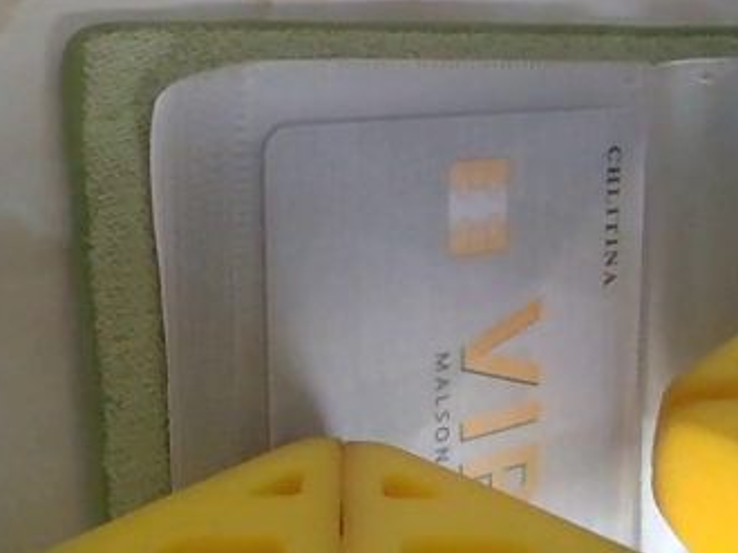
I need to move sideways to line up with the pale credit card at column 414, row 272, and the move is 0.9 centimeters to the right.
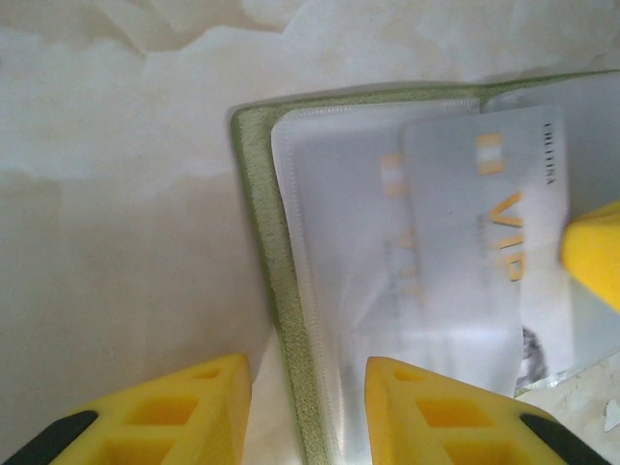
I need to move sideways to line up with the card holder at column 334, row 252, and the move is 0.7 centimeters to the right.
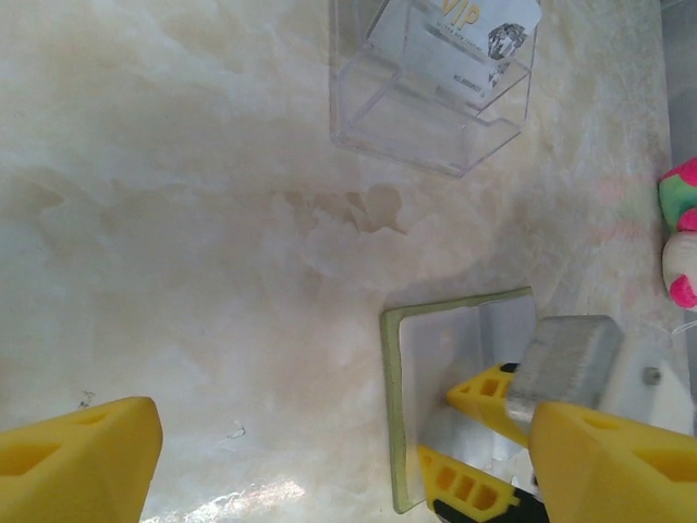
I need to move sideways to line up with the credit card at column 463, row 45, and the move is 6.2 centimeters to the right.
